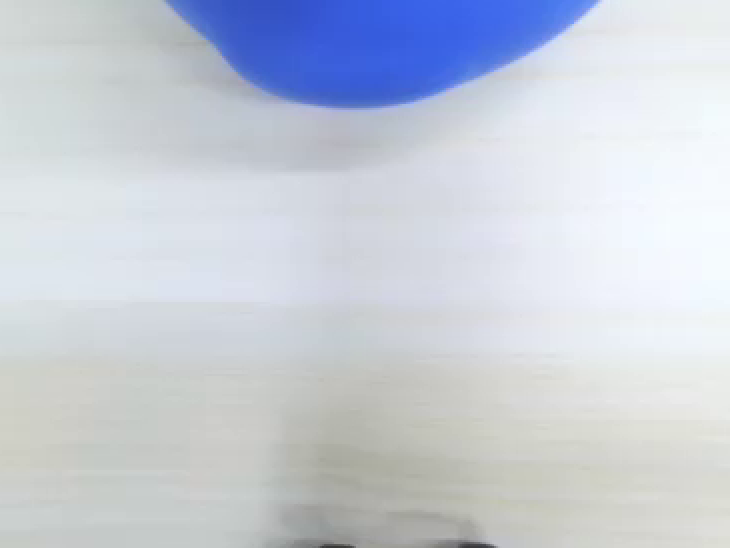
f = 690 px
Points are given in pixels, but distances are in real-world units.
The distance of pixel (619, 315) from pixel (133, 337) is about 8.2 cm.
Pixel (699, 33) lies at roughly 12.1 cm from the camera.
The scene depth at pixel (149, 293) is 11.9 cm.
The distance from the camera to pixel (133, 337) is 11.8 cm.
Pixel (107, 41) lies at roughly 12.5 cm from the camera.
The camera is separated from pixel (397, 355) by 11.6 cm.
